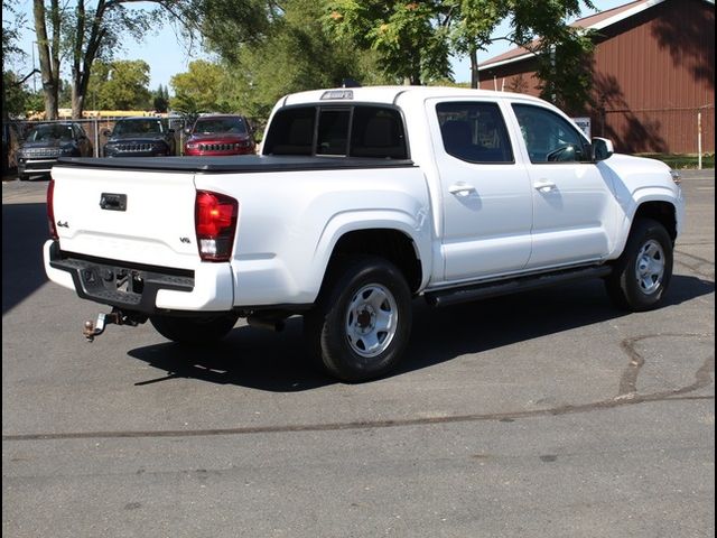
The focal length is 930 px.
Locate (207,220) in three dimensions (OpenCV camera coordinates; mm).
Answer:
(-882, -285, 5438)

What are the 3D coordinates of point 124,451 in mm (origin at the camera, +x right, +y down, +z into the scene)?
(-1271, 991, 5055)

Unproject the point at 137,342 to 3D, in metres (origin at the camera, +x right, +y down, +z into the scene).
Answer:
(-1.81, 0.60, 7.59)

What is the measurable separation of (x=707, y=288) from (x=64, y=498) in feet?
24.1

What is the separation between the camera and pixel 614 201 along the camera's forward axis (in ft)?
26.2

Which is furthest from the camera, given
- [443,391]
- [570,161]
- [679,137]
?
[679,137]

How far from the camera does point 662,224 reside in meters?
8.76

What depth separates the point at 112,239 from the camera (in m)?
6.01

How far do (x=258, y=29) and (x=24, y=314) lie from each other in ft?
107

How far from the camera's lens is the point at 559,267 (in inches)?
302

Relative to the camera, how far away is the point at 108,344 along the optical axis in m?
7.52

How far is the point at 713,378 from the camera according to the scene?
6.38m

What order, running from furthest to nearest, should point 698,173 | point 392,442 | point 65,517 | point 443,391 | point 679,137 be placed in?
point 679,137 > point 698,173 > point 443,391 > point 392,442 > point 65,517

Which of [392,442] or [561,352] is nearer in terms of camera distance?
[392,442]

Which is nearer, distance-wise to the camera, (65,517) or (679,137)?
(65,517)

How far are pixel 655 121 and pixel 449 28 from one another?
11.7 meters

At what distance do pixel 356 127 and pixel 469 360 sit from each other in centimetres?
199

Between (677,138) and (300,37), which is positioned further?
(300,37)

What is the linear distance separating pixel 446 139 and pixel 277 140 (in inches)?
69.4

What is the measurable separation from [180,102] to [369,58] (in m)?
28.4

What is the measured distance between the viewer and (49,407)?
5.86 meters

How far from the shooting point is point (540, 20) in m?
26.2

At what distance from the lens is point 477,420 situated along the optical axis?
5504 millimetres
